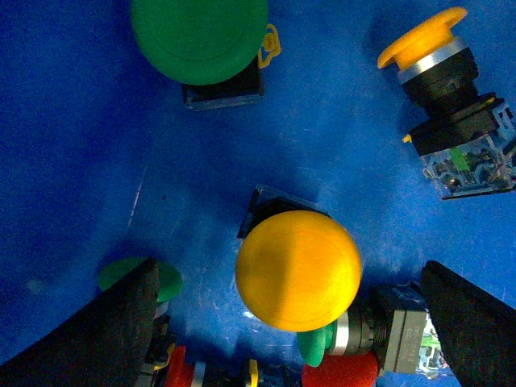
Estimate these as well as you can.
The distance separating the yellow cap at [300, 268] from the fingertips is 8 mm.
